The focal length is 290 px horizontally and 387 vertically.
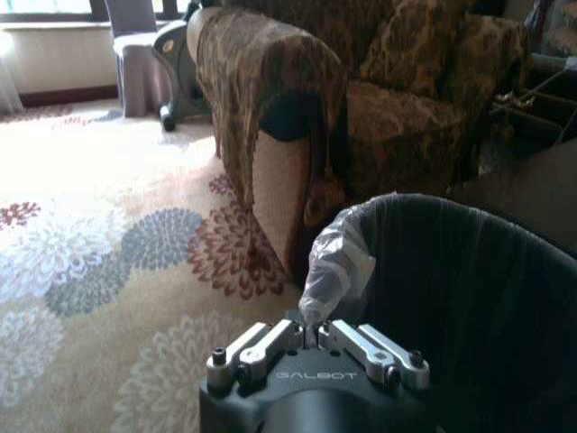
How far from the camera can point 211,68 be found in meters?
1.050

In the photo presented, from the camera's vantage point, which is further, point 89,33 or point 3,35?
point 89,33

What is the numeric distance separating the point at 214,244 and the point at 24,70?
2324 mm

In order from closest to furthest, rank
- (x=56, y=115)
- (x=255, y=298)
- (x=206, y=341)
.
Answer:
(x=206, y=341)
(x=255, y=298)
(x=56, y=115)

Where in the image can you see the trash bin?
(451, 297)

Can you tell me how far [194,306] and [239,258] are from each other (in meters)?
0.269

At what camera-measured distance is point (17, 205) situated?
60.26 inches

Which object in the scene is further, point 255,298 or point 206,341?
point 255,298

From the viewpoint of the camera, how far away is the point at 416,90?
1.285 meters

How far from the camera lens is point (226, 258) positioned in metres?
1.292

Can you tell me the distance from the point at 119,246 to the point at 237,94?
0.880 metres

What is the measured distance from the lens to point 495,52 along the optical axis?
113.7 centimetres

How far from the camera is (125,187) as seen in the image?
1.698m

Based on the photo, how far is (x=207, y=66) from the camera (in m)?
1.085

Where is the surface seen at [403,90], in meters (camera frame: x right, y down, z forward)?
(0.494, -0.429, 1.316)

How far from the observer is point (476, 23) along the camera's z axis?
119.8cm

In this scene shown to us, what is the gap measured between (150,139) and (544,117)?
97.92 inches

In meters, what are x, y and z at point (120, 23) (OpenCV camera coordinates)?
(-1.494, -1.253, 2.505)
